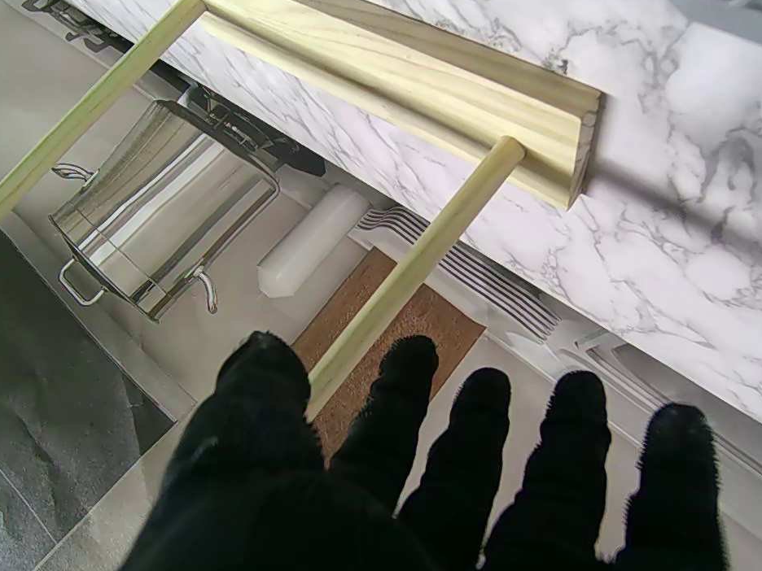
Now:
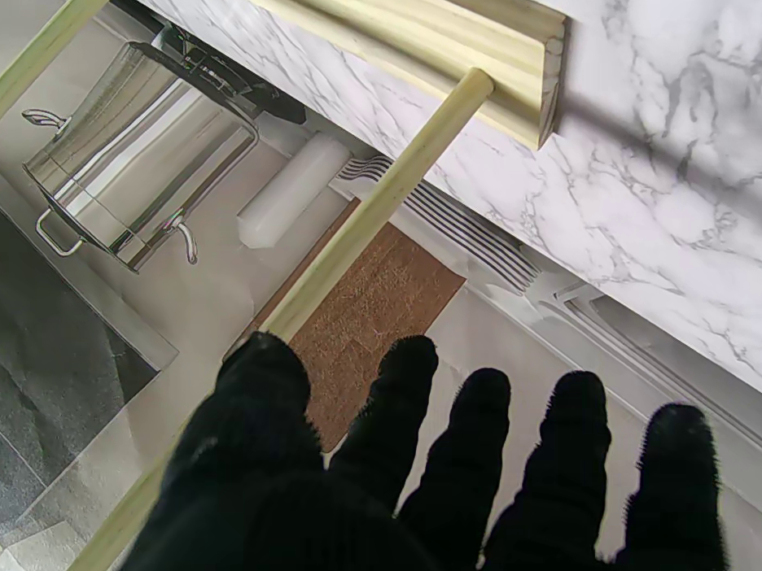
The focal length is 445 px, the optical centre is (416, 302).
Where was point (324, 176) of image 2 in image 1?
[343, 226]
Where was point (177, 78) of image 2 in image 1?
[201, 133]
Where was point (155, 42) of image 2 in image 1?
[181, 100]
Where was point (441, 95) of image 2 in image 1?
[470, 159]
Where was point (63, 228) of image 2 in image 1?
[85, 278]
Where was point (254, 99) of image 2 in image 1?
[275, 153]
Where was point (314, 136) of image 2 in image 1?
[333, 187]
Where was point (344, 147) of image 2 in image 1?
[363, 198]
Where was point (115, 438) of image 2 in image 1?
[128, 492]
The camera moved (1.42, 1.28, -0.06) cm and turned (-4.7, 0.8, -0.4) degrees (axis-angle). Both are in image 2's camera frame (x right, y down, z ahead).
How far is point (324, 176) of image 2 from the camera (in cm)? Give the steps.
Same point in image 1: (343, 226)
Lens distortion: small
Without the rotation = (343, 226) rotated by (4.7, -0.8, 0.4) degrees = (336, 187)
Disparity in x = 336 - 324 = 12 px
Pixels from centre = 336 - 416 = -80 px
Depth = (focal length * move right - pixels from centre * move ahead) / disparity = (445 * 1.42 - (-80) * (-0.06)) / 12 = (631.9 - 4.8) / 12 = 627.1 / 12 = 52.3 cm
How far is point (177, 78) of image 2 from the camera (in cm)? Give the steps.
Same point in image 1: (201, 133)
Lens distortion: small
Without the rotation = (201, 133) rotated by (4.7, -0.8, 0.4) degrees = (187, 87)
Disparity in x = 187 - 177 = 10 px
Pixels from centre = 187 - 416 = -229 px
Depth = (focal length * move right - pixels from centre * move ahead) / disparity = (445 * 1.42 - (-229) * (-0.06)) / 10 = (631.9 - 13.74) / 10 = 618.16 / 10 = 61.8 cm
